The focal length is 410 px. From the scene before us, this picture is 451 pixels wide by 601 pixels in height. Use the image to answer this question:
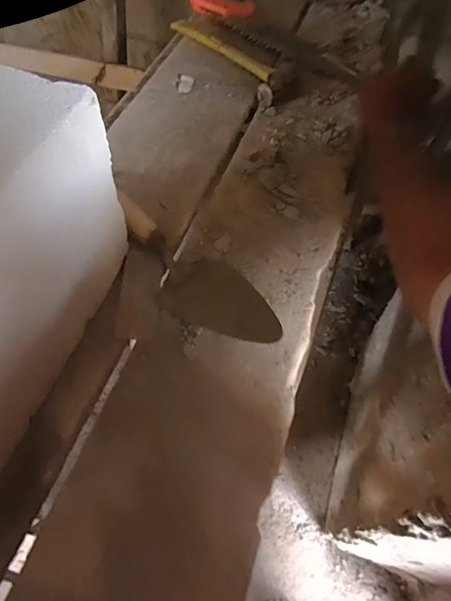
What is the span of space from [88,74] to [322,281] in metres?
0.78

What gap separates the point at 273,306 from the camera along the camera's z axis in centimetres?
45.2

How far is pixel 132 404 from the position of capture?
387 mm

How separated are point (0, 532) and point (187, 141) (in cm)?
50.7

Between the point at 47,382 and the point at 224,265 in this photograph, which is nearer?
the point at 47,382

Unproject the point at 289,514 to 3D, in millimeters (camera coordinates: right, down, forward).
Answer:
(199, 663, 1265)

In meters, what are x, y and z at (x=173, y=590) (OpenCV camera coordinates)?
(-0.039, 0.220, 0.310)

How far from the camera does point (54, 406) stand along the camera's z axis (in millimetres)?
380

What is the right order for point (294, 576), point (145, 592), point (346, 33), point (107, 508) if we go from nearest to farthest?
point (145, 592) < point (107, 508) < point (346, 33) < point (294, 576)

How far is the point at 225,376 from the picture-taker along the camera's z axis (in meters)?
0.41

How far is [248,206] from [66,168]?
0.27 metres

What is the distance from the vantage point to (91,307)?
0.42 meters

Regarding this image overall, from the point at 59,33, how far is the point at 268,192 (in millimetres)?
1622

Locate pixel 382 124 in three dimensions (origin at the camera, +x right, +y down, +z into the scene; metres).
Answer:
(0.195, -0.219, 0.506)

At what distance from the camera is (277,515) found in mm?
1267

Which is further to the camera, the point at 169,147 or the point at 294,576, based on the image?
the point at 294,576

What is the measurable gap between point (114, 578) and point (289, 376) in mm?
226

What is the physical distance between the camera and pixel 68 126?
0.29m

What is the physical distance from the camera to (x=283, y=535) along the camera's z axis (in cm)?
123.6

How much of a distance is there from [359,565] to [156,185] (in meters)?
1.22

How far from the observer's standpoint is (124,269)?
0.45 meters

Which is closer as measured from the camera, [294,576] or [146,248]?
[146,248]

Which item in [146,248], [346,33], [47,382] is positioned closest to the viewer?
[47,382]
